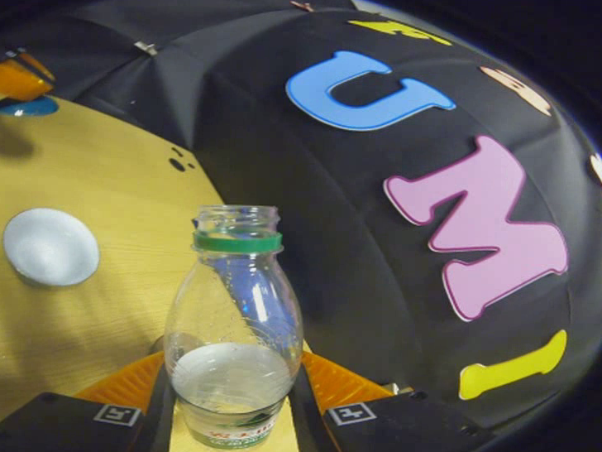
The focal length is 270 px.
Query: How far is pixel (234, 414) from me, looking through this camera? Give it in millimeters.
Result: about 83 mm
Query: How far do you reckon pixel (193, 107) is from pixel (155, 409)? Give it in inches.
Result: about 34.4 in
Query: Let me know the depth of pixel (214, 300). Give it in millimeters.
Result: about 89 mm
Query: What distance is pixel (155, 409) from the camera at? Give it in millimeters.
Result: about 63 mm
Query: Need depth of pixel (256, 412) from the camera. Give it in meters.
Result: about 0.087 m
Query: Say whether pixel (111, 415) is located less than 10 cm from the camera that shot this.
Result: yes
